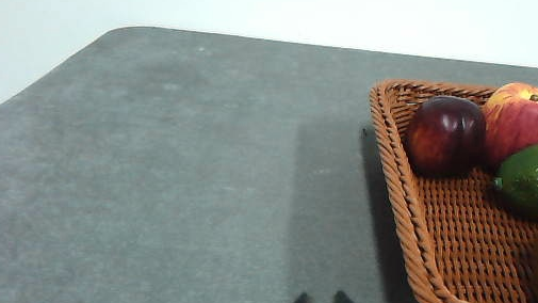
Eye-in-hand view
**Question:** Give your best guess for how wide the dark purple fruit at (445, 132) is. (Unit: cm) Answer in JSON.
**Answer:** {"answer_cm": 6.2}

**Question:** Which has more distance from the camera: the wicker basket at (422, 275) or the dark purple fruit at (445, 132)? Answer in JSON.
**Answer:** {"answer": "dark purple fruit"}

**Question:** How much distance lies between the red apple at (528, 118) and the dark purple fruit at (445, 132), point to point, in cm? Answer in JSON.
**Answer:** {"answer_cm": 6.4}

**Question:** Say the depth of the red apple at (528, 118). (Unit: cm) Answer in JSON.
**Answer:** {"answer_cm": 37.1}

